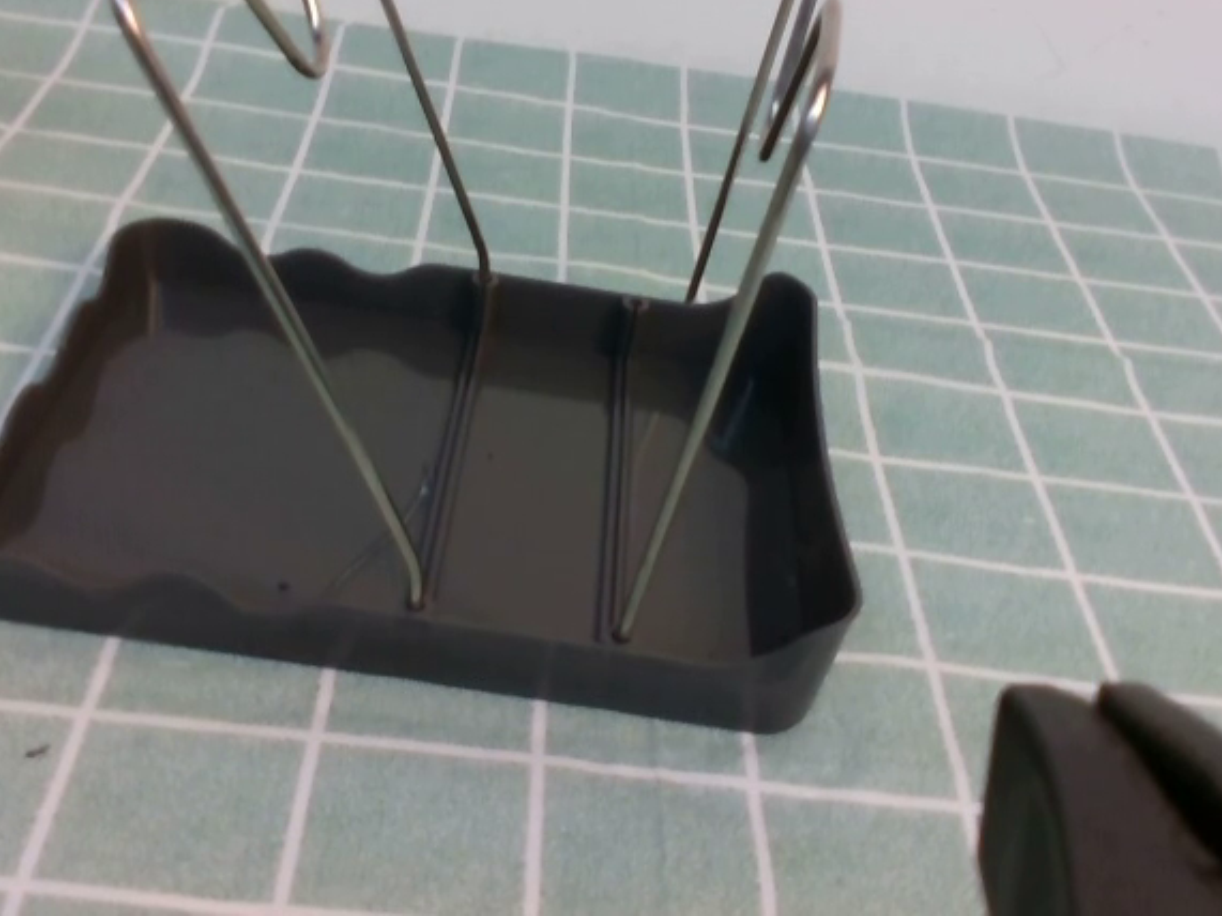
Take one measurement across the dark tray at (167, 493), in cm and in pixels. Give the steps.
True size ≈ 27.1 cm
Edge pixels: (24, 393), (837, 513)
Size in pixels = √((837 − 24)² + (513 − 393)²) = 822 px
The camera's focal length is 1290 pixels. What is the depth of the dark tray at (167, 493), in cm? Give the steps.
Depth = focal length × true size ÷ size in pixels = 1290 × 27.1 ÷ 822 = 42.5 cm
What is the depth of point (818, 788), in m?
0.376
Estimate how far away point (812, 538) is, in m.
0.429
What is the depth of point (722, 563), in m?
0.432
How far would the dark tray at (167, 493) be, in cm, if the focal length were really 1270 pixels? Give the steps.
Depth = focal length × true size ÷ size in pixels = 1270 × 27.1 ÷ 822 = 41.9 cm
